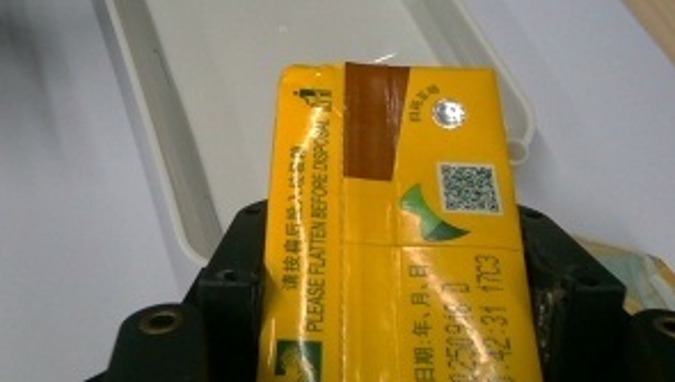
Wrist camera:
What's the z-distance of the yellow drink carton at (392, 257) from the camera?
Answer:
7.9 cm
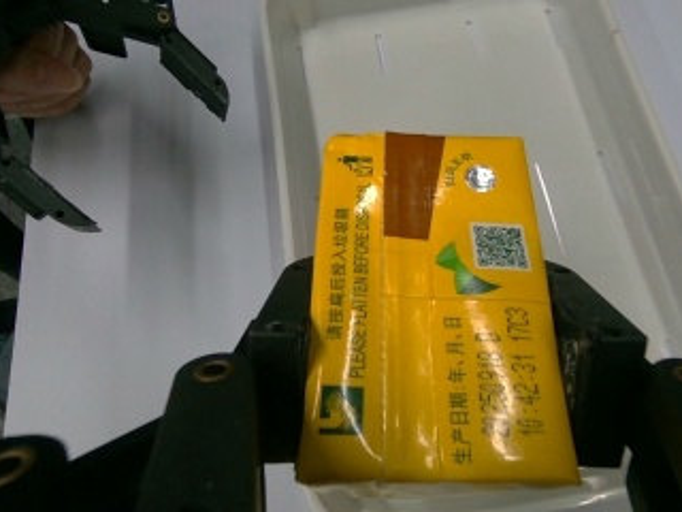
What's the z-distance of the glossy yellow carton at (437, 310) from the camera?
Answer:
7.8 cm
